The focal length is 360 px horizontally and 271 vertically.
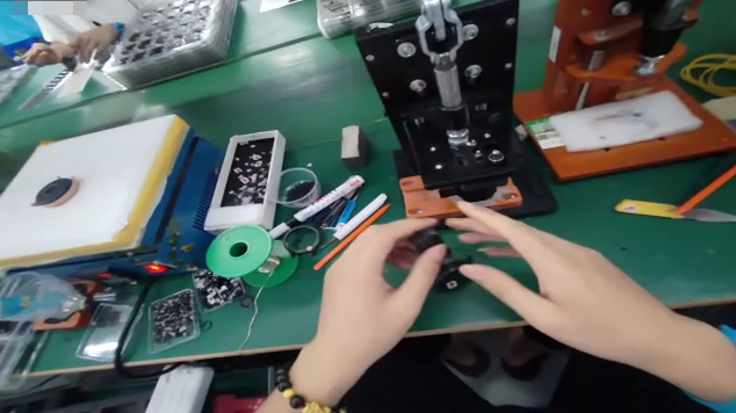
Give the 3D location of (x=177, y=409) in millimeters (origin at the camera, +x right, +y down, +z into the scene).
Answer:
(-238, 336, 476)

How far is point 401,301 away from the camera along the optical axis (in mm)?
260

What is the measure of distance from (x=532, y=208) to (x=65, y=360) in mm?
591

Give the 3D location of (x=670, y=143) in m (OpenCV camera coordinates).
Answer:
(0.299, -0.084, 0.356)

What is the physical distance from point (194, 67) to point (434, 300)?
79.8 centimetres

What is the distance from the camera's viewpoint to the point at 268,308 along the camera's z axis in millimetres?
414

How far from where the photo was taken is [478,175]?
300 millimetres

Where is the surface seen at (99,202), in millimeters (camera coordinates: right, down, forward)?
(-270, -7, 361)

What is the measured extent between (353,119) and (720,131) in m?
0.43

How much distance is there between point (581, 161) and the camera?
0.37 metres

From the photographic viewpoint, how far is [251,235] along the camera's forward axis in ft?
1.26

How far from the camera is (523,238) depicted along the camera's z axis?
0.24 m

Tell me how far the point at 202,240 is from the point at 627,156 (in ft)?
1.57

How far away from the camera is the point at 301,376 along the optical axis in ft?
0.90

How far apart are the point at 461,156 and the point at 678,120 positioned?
0.24 meters

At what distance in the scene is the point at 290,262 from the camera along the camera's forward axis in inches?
16.60

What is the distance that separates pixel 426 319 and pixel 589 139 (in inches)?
11.77

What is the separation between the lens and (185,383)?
1.610 ft
